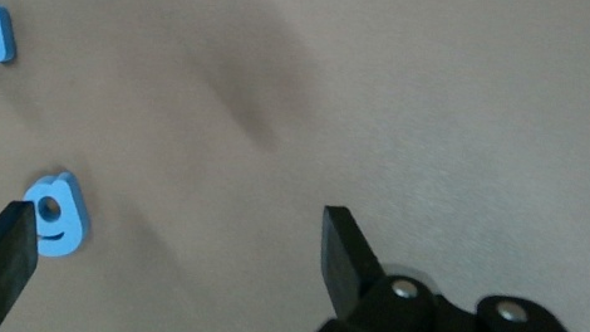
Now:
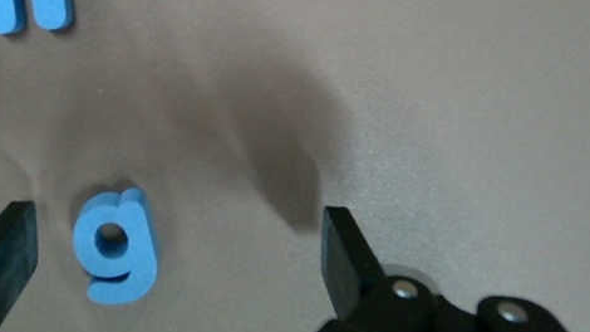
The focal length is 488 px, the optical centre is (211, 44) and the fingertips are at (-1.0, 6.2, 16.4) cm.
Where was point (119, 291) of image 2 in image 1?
[57, 246]
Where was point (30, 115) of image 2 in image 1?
out of view
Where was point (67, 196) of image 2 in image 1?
[21, 179]
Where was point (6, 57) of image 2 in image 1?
out of view
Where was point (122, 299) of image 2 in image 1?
[60, 252]
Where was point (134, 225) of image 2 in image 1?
[63, 198]
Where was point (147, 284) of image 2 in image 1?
[76, 241]
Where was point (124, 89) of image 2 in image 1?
[54, 101]
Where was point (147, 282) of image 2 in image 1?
[76, 239]
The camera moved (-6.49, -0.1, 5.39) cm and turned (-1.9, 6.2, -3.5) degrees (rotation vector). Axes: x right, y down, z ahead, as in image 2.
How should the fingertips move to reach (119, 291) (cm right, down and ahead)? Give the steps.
Same point in image 1: (57, 246)
Lens distortion: small
Without the rotation = (57, 246) rotated by (1.9, -6.2, 3.5) degrees = (-13, 224)
Shift in x = -13 - 119 = -132 px
Pixels from centre = -13 - 211 = -224 px
Depth = (focal length * move right - pixels from centre * move ahead) / shift = (488 * (-6.49) - (-224) * 5.39) / (-132) = (-3167.12 - (-1207.36)) / (-132) = -1959.76 / (-132) = 14.8 cm
Right of the camera = (x - centre x) * depth / focal length = (119 - 211) * 14.8 / 488 = -2.8 cm
Down from the camera = (y - centre y) * depth / focal length = (291 - 44) * 14.8 / 488 = 7.5 cm
From the fingertips = (right, down, depth) - fingertips = (-2.8, 7.5, 14.8) - (-1.0, 6.2, 16.4) = (-1.8, 1.3, -1.6) cm
Between the fingers? maybe
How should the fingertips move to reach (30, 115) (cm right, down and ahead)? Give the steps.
Same point in image 1: out of view, so can't triangulate
Depth ≈ 14.7 cm
Right of the camera = (x - centre x) * depth / focal length = (30 - 211) * 14.7 / 488 = -5.5 cm
Down from the camera = (y - centre y) * depth / focal length = (115 - 44) * 14.7 / 488 = 2.1 cm
From the fingertips = (right, down, depth) - fingertips = (-5.5, 2.1, 14.7) - (-1.0, 6.2, 16.4) = (-4.5, -4.1, -1.7) cm
Between the fingers? no
